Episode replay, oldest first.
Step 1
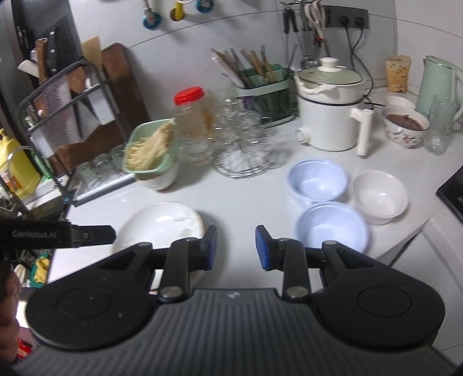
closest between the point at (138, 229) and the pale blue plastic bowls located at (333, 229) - The pale blue plastic bowls located at (333, 229)
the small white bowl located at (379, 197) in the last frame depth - 0.358 m
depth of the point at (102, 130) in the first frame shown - 0.546 m
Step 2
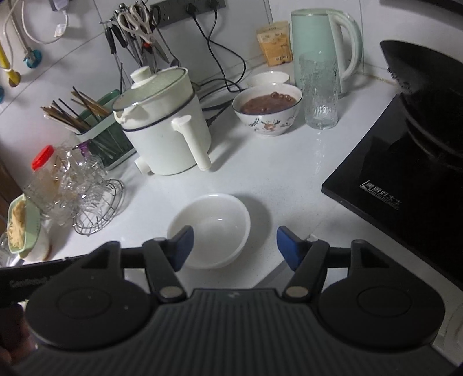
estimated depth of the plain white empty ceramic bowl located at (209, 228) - 0.330 m
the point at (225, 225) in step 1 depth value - 0.405 m
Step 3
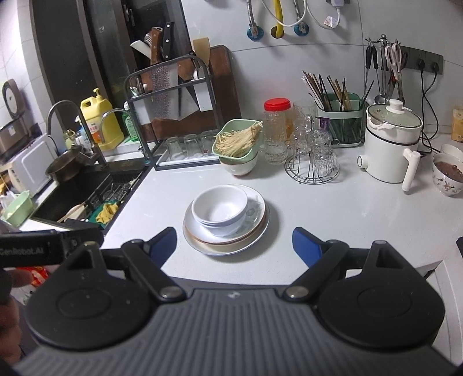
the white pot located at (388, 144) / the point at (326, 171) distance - 0.187 m
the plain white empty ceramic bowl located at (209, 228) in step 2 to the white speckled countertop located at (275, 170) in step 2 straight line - 0.157 m
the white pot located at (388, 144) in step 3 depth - 0.442 m
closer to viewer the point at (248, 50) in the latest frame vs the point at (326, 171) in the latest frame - The point at (326, 171) in the latest frame
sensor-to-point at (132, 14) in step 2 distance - 0.357 m
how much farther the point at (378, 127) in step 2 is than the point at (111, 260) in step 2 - 0.313 m
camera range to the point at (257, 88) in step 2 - 0.489 m
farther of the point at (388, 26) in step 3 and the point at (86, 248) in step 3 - The point at (388, 26) in step 3
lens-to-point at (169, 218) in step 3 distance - 0.561 m
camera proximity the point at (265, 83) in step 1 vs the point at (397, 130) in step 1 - The point at (397, 130) in step 1
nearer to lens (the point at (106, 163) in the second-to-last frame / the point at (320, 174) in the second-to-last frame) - The point at (320, 174) in the second-to-last frame
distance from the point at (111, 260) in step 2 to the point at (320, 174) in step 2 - 0.347 m
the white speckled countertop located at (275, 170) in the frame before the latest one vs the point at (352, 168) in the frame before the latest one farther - The white speckled countertop located at (275, 170) in the frame before the latest one
